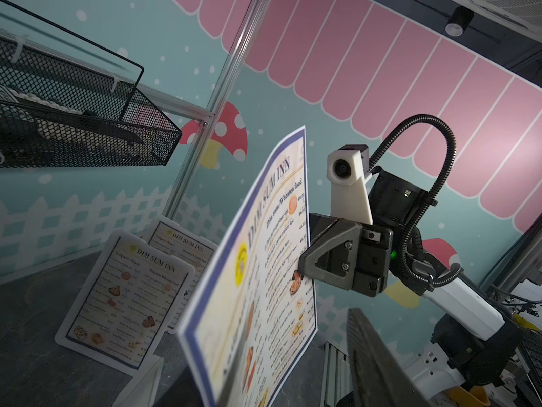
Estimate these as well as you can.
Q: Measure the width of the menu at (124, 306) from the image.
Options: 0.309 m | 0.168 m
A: 0.168 m
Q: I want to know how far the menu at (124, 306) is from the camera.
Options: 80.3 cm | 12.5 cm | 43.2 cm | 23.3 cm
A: 43.2 cm
